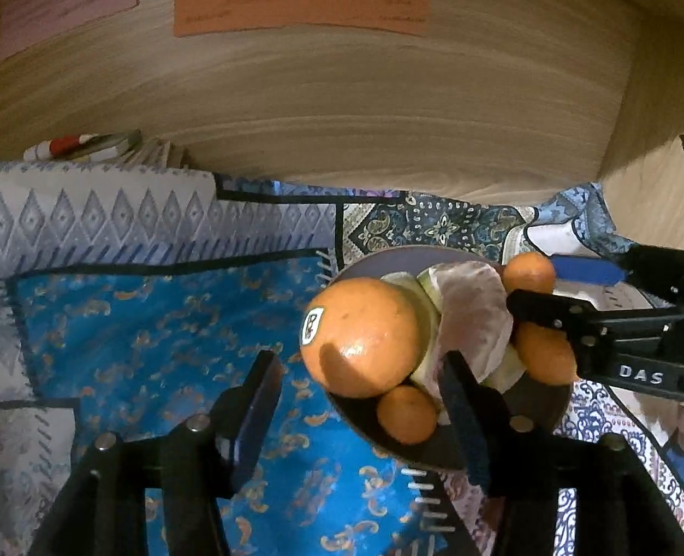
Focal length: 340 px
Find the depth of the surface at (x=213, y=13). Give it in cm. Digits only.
17.7
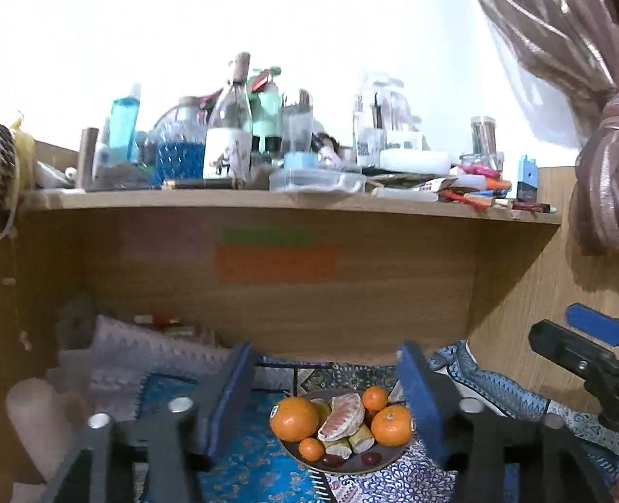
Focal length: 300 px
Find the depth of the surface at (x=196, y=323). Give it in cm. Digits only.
48.3
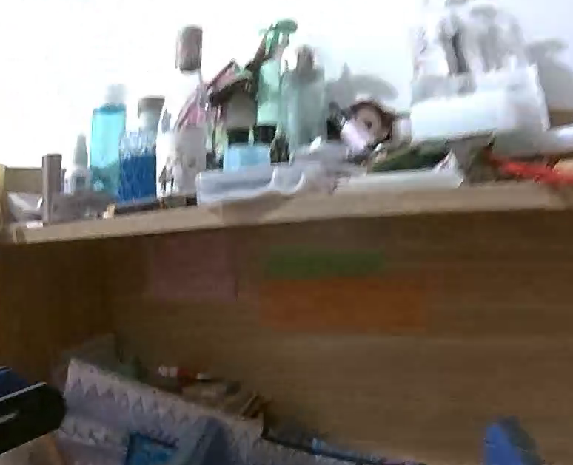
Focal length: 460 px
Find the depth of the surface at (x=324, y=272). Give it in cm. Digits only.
51.5
